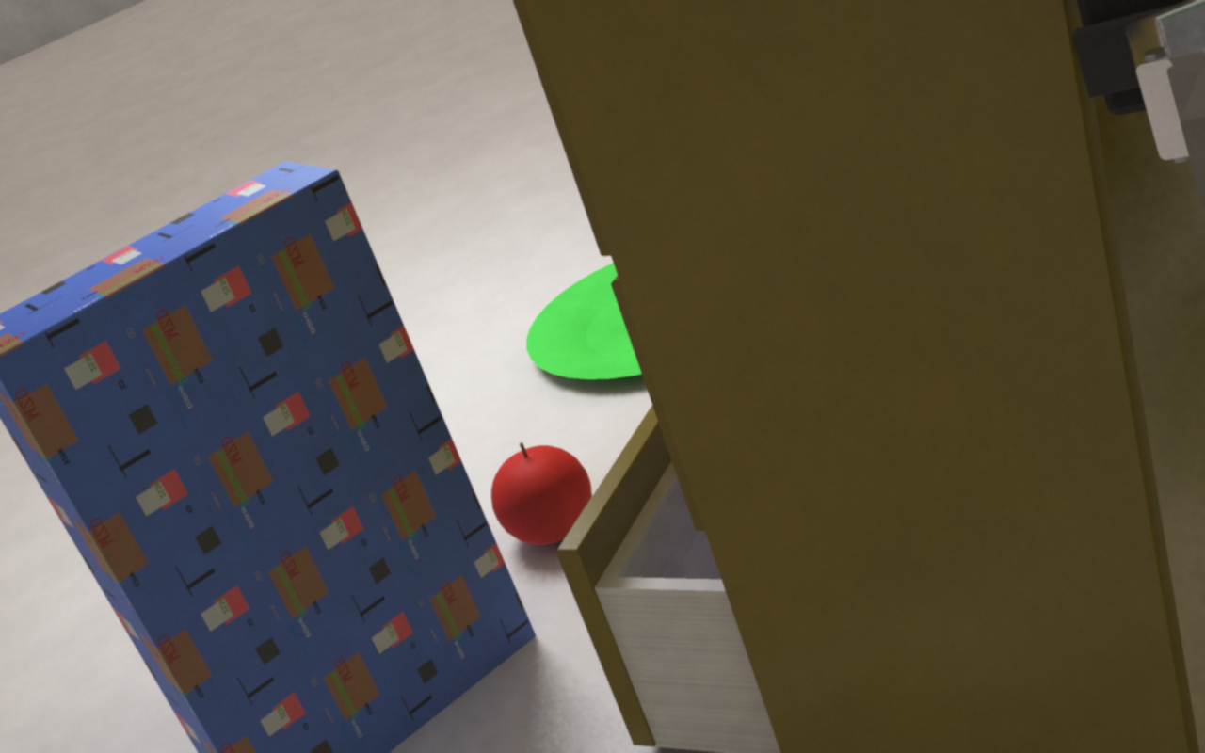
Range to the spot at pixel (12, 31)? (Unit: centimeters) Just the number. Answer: 335.3
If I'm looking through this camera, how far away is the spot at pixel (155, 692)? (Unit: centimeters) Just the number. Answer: 92.7
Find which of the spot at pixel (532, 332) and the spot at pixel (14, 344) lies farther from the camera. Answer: spot at pixel (532, 332)
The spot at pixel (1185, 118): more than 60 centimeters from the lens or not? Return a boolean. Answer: false
